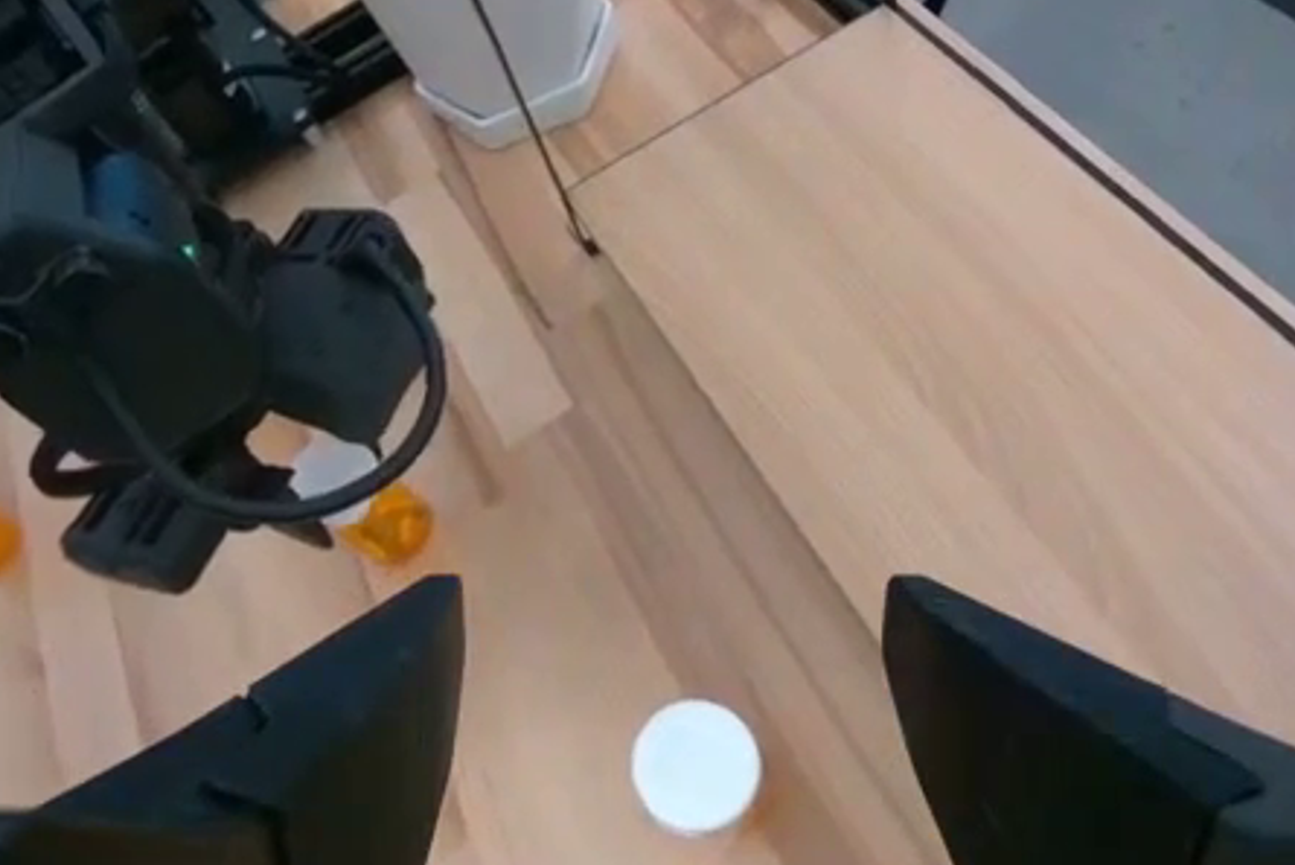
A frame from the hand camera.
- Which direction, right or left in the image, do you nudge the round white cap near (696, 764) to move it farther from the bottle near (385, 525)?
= right
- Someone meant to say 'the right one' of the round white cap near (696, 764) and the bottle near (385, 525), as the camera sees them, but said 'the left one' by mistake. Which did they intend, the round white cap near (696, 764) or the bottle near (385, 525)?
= the round white cap
